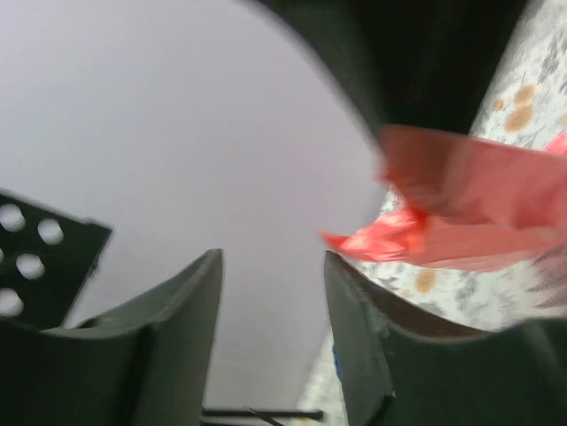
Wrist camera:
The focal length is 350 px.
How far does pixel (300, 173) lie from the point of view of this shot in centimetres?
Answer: about 66.6 centimeters
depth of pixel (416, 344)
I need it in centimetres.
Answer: about 6.0 centimeters
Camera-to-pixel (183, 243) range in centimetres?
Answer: about 61.1 centimeters
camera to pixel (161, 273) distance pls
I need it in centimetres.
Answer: about 60.4 centimeters
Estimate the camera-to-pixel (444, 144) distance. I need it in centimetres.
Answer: about 11.0 centimeters
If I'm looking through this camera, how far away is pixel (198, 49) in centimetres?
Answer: about 60.0 centimeters
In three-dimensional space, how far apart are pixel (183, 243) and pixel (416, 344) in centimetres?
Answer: about 58.2 centimeters
